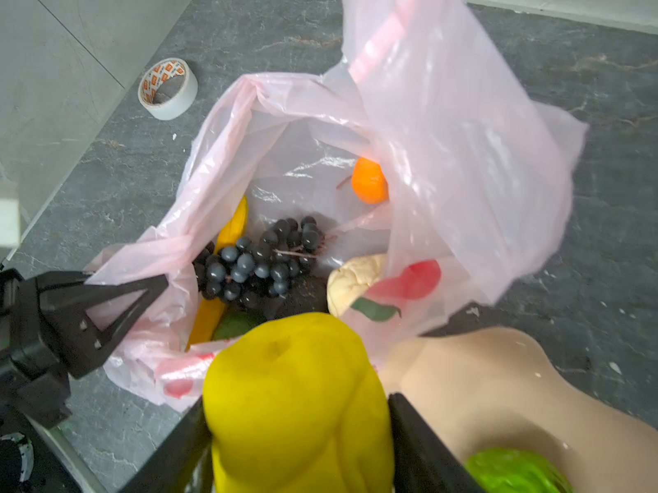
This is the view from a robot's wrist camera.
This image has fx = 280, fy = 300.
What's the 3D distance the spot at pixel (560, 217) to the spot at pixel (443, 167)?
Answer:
About 5.0 cm.
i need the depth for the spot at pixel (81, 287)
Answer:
About 18.2 cm.
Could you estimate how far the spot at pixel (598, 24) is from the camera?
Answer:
About 35.0 cm.
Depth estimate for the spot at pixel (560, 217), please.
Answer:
About 11.8 cm.
